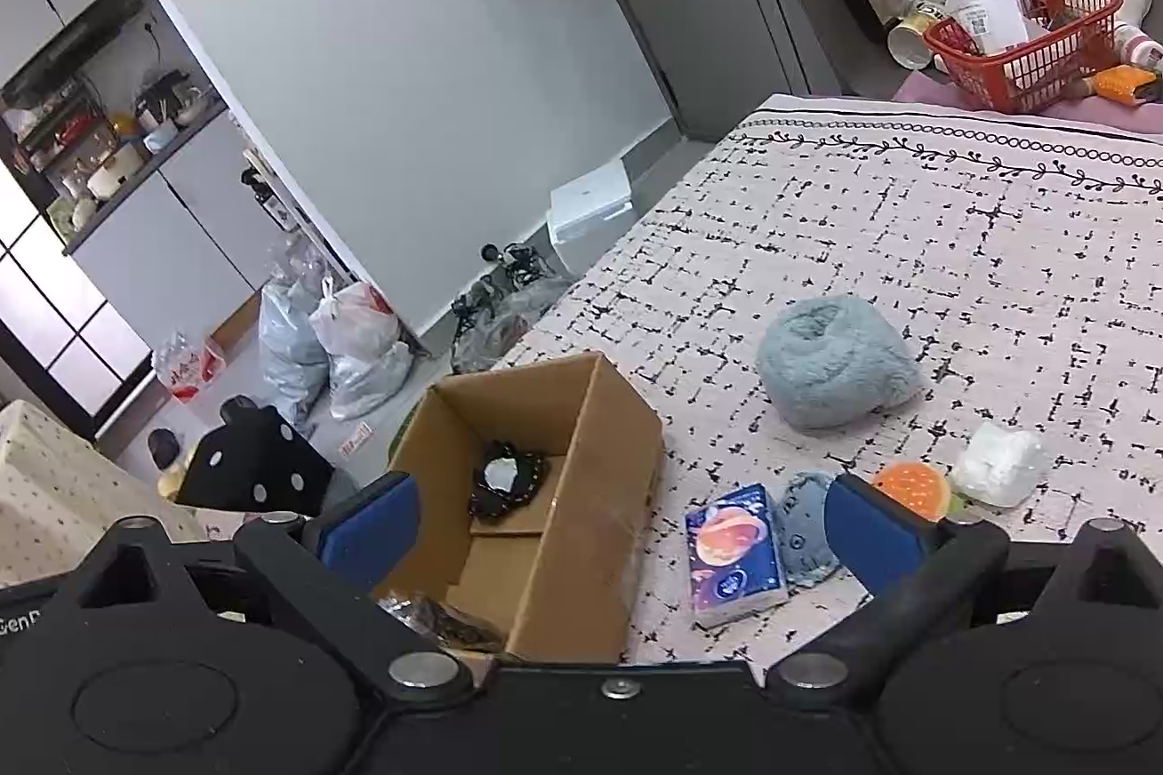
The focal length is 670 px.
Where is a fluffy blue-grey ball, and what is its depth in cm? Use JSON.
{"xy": [835, 361], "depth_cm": 35.0}
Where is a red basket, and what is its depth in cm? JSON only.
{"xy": [1023, 80], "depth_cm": 49.9}
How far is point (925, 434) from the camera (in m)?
0.353
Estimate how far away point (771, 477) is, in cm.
38.2
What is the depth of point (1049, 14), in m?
0.552
